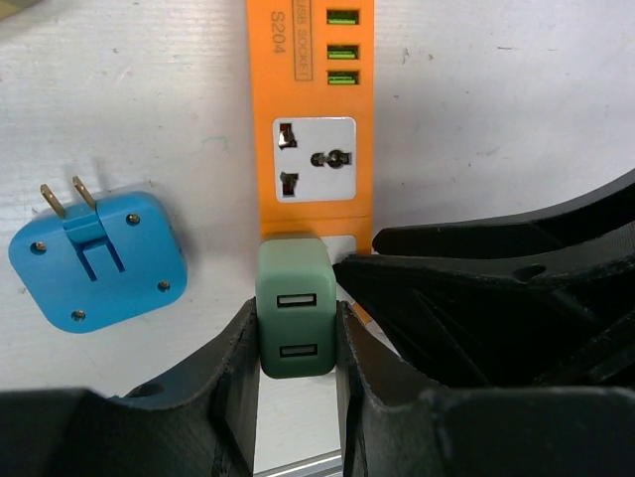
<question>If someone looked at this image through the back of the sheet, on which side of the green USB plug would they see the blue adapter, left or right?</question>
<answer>right</answer>
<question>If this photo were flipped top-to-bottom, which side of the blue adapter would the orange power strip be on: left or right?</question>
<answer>right</answer>
